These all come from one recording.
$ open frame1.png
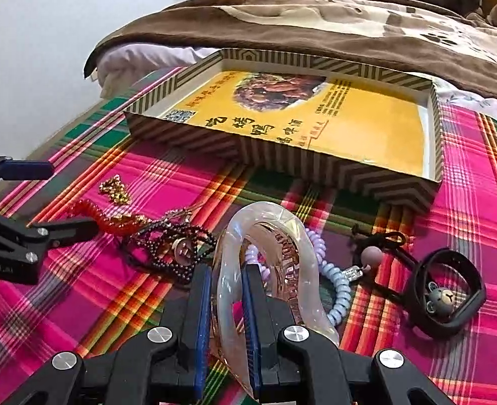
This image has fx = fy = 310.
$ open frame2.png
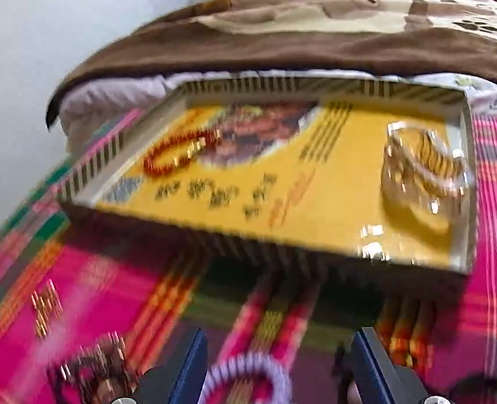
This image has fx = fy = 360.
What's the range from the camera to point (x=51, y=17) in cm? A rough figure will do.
It's about 125 centimetres away.
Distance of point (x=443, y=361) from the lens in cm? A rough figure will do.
Somewhere near 15 centimetres.
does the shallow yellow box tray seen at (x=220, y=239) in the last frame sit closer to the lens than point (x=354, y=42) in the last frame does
yes
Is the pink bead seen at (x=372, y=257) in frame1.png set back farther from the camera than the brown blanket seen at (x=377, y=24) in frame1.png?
no
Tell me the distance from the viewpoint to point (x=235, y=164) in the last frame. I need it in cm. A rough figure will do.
Roughly 31 centimetres.
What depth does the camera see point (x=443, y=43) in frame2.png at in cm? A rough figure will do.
About 64 centimetres from the camera.
